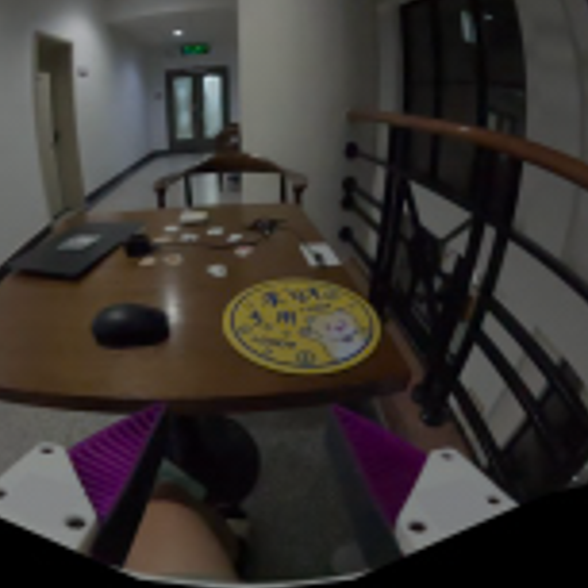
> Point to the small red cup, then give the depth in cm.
small red cup not found
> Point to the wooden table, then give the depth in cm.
(48, 351), 36 cm
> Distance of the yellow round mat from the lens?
about 45 cm
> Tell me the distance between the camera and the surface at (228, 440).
about 108 cm
